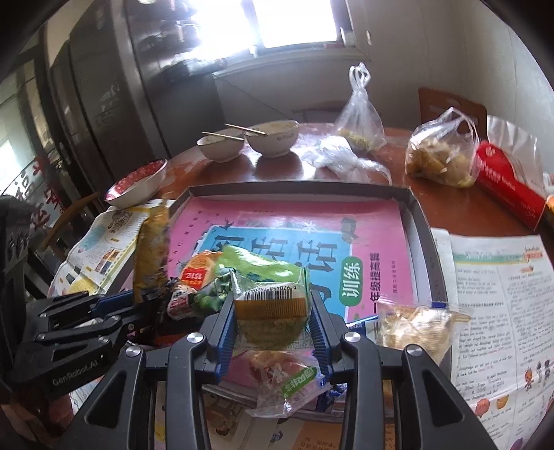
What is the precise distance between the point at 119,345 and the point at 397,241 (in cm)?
24.6

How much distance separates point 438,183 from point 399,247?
0.207m

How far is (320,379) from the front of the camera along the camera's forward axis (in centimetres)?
8.9

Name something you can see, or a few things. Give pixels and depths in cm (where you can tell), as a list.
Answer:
- red box (506, 187)
- barcode label (272, 308): 10.0 cm
- clear cracker bag (416, 325)
- pink-and-blue booklet (294, 239): 22.1 cm
- pink-and-green packet (287, 377): 9.1 cm
- orange packet (199, 272): 18.2 cm

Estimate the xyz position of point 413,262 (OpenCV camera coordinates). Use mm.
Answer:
(129, 18, 167)

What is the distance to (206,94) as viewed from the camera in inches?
37.93

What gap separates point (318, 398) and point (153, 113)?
3.381 feet

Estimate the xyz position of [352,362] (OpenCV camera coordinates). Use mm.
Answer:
(29, 46, 67)

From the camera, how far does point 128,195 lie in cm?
34.6

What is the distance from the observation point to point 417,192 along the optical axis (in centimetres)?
26.3

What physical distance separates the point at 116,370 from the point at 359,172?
0.309 m

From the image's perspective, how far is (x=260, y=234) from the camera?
236mm

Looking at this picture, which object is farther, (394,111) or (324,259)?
(394,111)

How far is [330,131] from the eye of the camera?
1.647 feet

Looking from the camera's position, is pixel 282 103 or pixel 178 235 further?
pixel 282 103

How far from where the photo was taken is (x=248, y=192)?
0.278 m

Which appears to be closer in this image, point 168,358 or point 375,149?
point 168,358

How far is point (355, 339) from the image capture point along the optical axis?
0.244 ft
